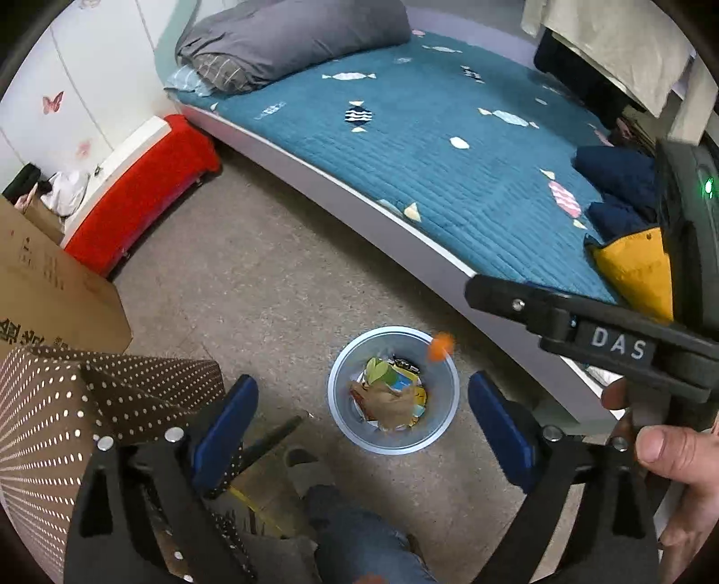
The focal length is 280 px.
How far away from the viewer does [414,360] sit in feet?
2.174

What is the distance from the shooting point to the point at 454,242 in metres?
0.414

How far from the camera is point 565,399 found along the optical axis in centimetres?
40.4

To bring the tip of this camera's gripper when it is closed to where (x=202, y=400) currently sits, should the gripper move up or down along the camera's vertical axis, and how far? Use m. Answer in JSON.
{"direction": "down", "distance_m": 0.105}

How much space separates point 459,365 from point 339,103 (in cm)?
80.0

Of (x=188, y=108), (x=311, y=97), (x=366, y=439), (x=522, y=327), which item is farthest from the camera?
(x=188, y=108)

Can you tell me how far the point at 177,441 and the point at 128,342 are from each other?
117.0cm

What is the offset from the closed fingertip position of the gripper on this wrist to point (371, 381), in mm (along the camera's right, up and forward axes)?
(25, -167, 535)

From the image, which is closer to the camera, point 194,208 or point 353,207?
point 353,207

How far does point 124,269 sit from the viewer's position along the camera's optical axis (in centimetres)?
95.4

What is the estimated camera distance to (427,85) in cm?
62.5

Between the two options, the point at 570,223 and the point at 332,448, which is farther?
the point at 332,448

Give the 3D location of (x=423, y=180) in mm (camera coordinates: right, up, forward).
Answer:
(110, 213, 455)

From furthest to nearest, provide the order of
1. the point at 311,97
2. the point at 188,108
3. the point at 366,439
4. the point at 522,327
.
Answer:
the point at 188,108 > the point at 311,97 > the point at 366,439 > the point at 522,327

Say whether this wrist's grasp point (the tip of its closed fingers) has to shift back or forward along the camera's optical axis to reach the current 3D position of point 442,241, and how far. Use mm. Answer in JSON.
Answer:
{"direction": "forward", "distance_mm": 294}

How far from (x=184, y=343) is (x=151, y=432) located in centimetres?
82.3

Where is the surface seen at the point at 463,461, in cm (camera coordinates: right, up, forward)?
(29.2, -46.5, 65.8)

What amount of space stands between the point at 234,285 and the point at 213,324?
152 millimetres

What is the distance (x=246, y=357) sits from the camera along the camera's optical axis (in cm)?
79.7

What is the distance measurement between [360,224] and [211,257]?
0.679m

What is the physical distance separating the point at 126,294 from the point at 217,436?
130.4cm

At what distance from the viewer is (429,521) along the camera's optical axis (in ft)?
1.952

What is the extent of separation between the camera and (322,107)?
585mm

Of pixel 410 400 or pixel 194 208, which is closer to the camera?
pixel 410 400

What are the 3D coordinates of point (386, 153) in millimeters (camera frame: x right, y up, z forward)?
(50, 288, 491)

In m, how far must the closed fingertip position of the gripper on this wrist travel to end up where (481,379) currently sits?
0.057

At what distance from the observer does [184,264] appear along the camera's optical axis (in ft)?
3.075
